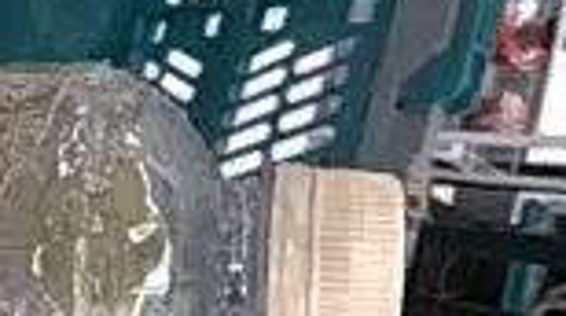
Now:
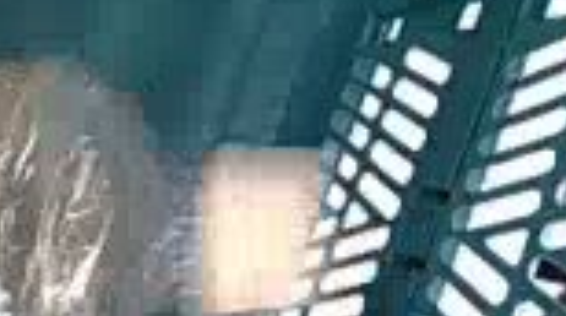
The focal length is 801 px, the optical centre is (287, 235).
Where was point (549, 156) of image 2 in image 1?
[266, 128]
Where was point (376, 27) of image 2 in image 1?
[145, 28]
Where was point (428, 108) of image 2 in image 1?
[186, 96]
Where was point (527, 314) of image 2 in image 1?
hidden
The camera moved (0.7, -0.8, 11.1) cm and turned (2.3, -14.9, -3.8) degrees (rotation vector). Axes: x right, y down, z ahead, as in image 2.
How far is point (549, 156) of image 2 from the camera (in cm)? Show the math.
In image 1: (266, 128)
Lens distortion: small
Corrected for the turn = (266, 128) rotated by (-2.3, 14.9, 3.8) degrees = (484, 164)
Parallax in x = 484 - 549 = -65 px
Pixels from centre = 484 - 287 = 197 px
Depth = (focal length * move right - pixels from centre * move ahead) / parallax = (801 * 0.7 - 197 * 11.1) / (-65) = (560.7 - 2186.7) / (-65) = -1626 / (-65) = 25.0 cm
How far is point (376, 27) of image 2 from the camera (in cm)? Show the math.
In image 1: (145, 28)
Lens distortion: small
Corrected for the turn = (145, 28) rotated by (-2.3, 14.9, 3.8) degrees = (368, 62)
Parallax in y = 62 - 27 = 35 px
Pixels from centre = 62 - 235 = -173 px
Depth = (focal length * move down - pixels from centre * move ahead) / parallax = (801 * (-0.8) - (-173) * 11.1) / 35 = (-640.8 - (-1920.3)) / 35 = 1279.5 / 35 = 36.6 cm
